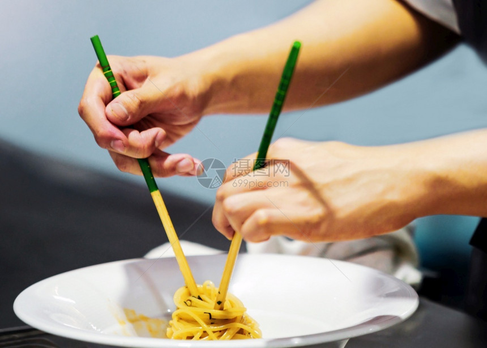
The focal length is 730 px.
Prompt: I'd like to know the distance between the chopstick near (257, 166) and the spaghetti near (209, 318). Measure in cm. Digits only.
Response: 13.3

Prompt: What depth would a depth sensor at the camera report for the chopstick near (257, 166) in cm? Digits only.
Response: 50.8

Prompt: Say the depth of the spaghetti. Measure in cm. Digits only.
Response: 56.1

